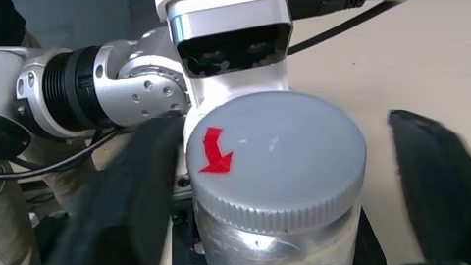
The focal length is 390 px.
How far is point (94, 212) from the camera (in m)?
0.08
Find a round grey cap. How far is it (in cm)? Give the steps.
Pixel: (277, 158)
Edges: (187, 162), (364, 162)
Apparent span = 364 - 187 = 177 px
True span ≈ 5.1 cm
Depth = focal length · true span / apparent span = 390 · 5.1 / 177 = 11.2 cm
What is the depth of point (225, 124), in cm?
12.6
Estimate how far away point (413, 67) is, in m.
0.51
